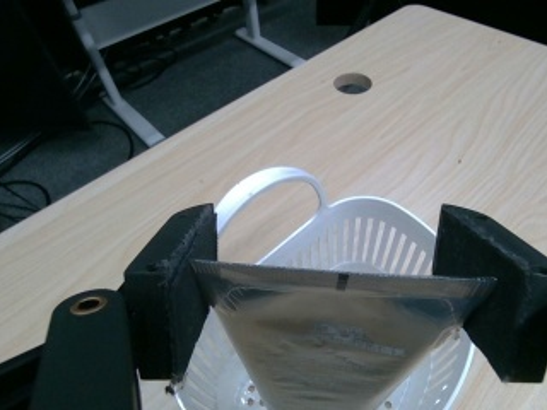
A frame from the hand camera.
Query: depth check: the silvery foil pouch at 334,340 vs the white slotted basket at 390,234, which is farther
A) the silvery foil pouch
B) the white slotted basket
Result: B
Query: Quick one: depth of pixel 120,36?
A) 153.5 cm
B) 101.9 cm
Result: A
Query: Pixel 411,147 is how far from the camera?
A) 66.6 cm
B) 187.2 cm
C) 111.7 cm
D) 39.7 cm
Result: D
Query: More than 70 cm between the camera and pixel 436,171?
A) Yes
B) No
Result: B
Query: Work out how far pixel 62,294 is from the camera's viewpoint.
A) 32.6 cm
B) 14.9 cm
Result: A
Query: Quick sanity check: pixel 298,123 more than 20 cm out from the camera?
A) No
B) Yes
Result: B
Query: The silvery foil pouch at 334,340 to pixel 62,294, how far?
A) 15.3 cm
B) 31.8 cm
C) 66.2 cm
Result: B
